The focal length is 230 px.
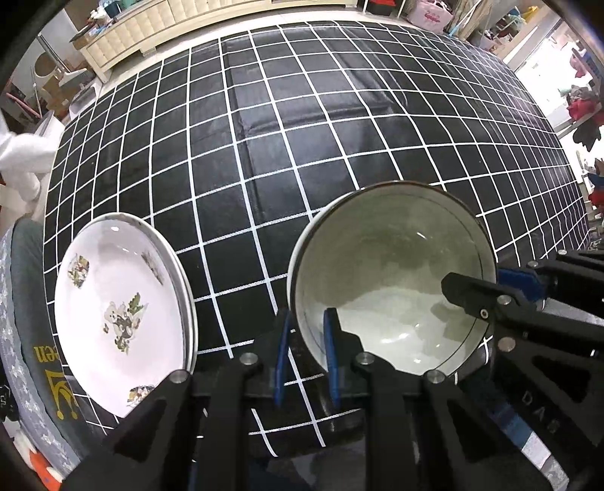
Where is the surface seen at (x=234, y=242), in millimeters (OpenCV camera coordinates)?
(-61, -10, 195)

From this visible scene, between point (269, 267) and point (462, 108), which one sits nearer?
point (269, 267)

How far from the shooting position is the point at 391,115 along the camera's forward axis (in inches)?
8.76

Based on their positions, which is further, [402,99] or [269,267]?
[402,99]

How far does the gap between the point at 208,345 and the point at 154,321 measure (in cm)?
5.4

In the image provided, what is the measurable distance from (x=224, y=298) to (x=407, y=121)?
27.7 cm

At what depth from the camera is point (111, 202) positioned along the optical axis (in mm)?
194

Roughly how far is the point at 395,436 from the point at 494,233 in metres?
0.276

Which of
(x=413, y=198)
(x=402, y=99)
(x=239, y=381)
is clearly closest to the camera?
(x=239, y=381)

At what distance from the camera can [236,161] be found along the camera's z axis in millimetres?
205

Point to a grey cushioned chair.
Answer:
[26,340]

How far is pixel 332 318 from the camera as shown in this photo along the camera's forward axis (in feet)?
0.345

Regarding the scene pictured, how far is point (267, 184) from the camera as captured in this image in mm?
203

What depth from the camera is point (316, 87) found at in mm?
224

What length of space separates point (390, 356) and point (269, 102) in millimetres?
268

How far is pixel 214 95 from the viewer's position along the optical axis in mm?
217

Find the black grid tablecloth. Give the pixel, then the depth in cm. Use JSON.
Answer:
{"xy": [302, 125], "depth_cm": 21.4}

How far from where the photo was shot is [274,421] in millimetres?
173

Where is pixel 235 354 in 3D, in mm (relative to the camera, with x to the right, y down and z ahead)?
(-60, 87, 181)

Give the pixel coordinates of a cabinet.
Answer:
(181, 22)
